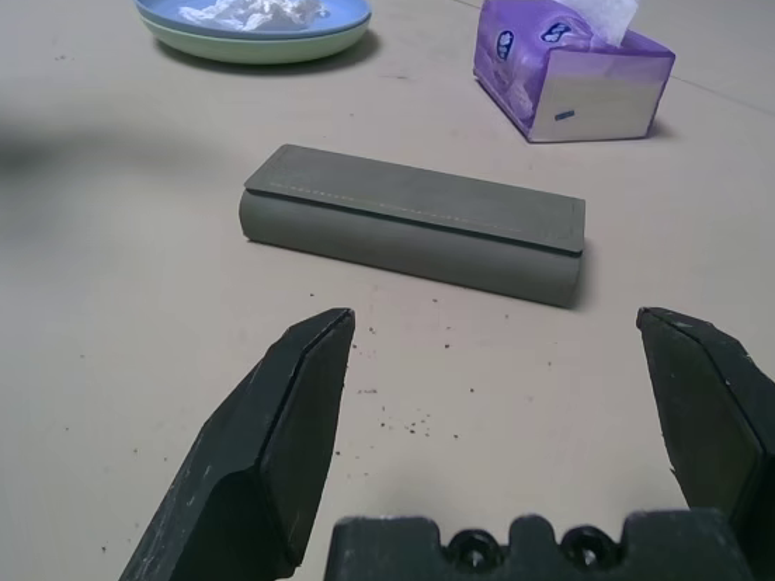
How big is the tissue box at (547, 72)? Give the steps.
Real span: about 14.3 cm
Opposite edges: (476, 47), (655, 111)
Apparent span = sqrt((655 - 476)^2 + (111 - 47)^2) = 190 px
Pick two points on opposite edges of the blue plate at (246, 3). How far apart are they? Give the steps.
Real span: about 18.8 cm
Opposite edges: (135, 0), (369, 8)
Apparent span = sqrt((369 - 135)^2 + (8 - 0)^2) = 234 px
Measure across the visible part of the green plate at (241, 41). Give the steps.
Real span: about 14.9 cm
Opposite edges: (160, 41), (355, 41)
Apparent span = 355 - 160 = 195 px
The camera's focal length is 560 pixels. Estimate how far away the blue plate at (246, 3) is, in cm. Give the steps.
Distance = focal length * real span / apparent span = 560 * 18.8 / 234 = 45.0 cm
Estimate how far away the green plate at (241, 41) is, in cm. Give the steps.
Distance = focal length * real span / apparent span = 560 * 14.9 / 195 = 42.8 cm
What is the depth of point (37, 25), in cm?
44.6
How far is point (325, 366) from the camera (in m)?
0.105
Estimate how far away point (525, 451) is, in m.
0.181
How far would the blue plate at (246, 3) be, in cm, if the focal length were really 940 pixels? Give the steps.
Distance = focal length * real span / apparent span = 940 * 18.8 / 234 = 75.5 cm
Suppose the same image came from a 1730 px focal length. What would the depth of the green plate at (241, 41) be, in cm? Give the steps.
Distance = focal length * real span / apparent span = 1730 * 14.9 / 195 = 132.2 cm
